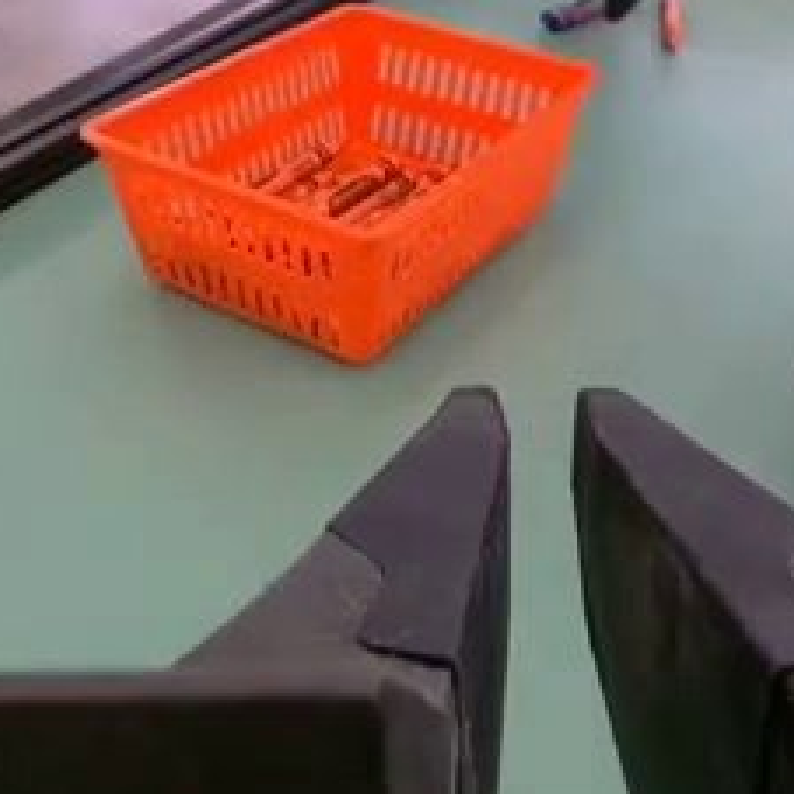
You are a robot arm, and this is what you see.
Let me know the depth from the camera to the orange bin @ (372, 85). 18.6 in.
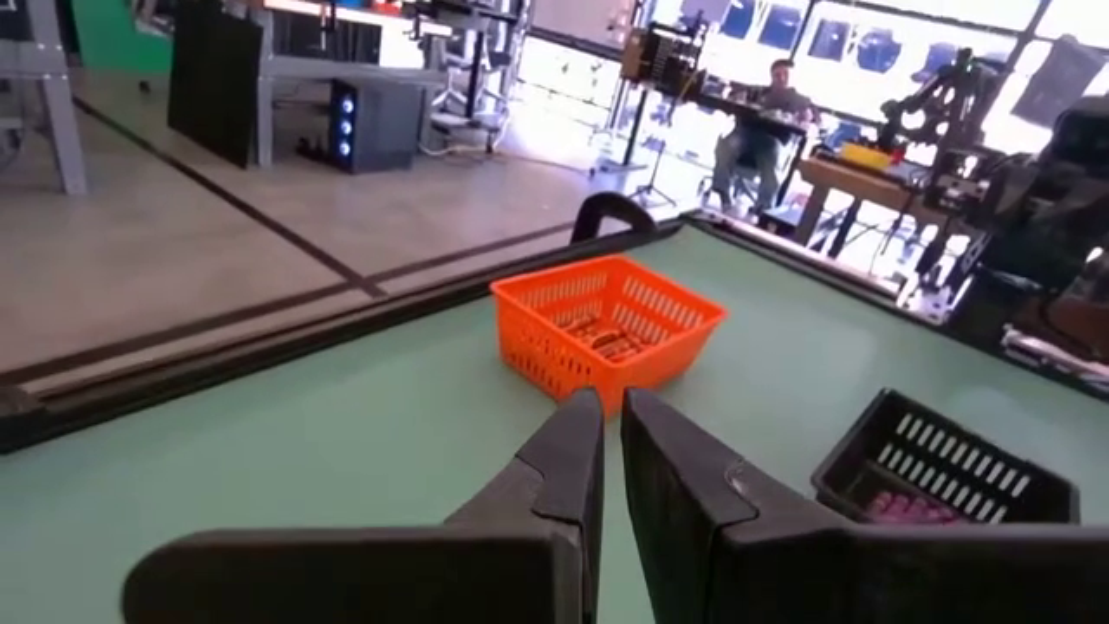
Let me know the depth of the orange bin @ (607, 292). 19.2 in.
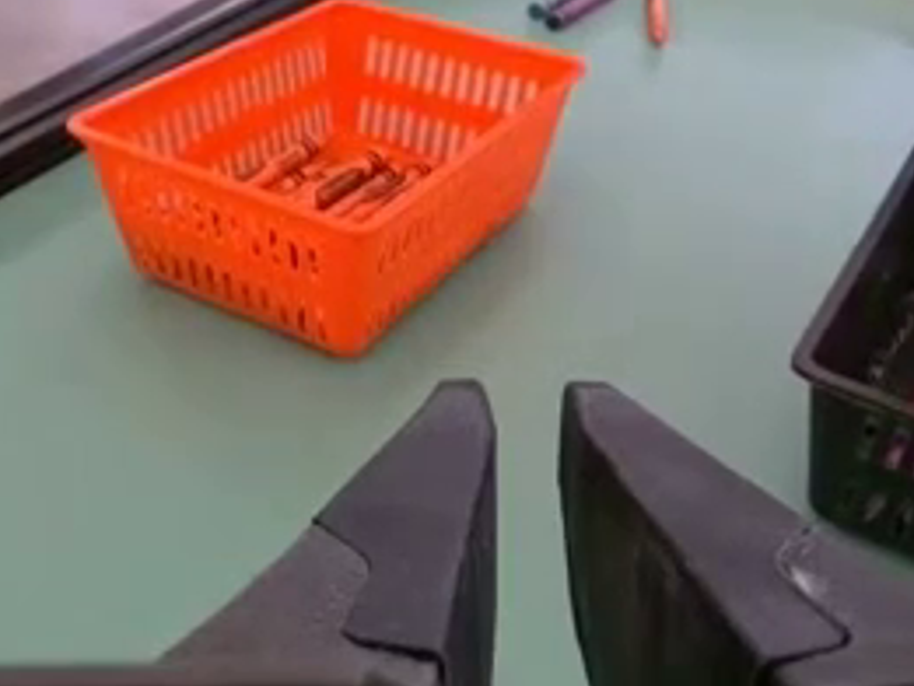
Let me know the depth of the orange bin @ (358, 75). 18.6 in.
